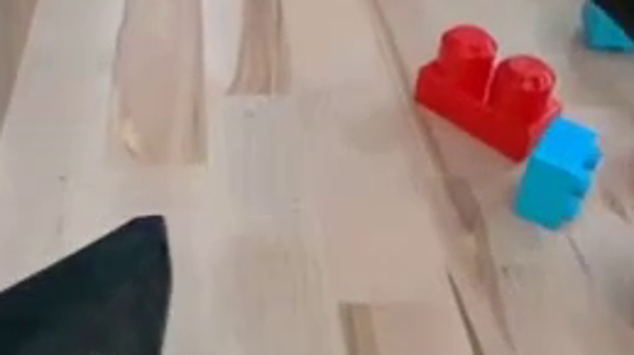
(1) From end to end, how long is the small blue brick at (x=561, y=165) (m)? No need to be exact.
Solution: 0.05 m or so.
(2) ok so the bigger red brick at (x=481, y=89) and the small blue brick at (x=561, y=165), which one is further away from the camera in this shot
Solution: The more distant is the bigger red brick.
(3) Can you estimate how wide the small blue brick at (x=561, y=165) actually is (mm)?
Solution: Just about 28 mm.
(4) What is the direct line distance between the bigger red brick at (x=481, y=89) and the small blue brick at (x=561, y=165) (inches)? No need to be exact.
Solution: The distance is about 3 in.
